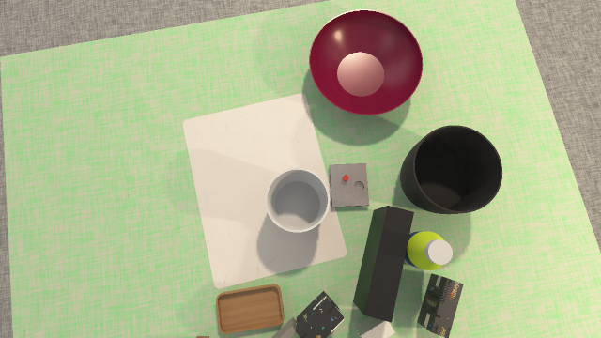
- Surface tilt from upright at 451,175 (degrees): 90°
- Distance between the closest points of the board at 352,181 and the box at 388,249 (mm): 11 mm
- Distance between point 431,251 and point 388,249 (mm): 56 mm
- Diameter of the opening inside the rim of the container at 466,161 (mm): 119 mm
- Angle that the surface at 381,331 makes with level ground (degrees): 0°
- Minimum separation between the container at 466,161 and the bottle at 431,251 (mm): 33 mm
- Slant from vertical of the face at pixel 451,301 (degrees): 90°
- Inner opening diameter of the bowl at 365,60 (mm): 179 mm
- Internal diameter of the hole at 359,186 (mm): 17 mm
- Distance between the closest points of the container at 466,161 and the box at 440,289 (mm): 89 mm
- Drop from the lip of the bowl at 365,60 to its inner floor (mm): 47 mm
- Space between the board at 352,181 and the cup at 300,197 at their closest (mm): 15 mm
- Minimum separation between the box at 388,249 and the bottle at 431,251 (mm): 5 mm
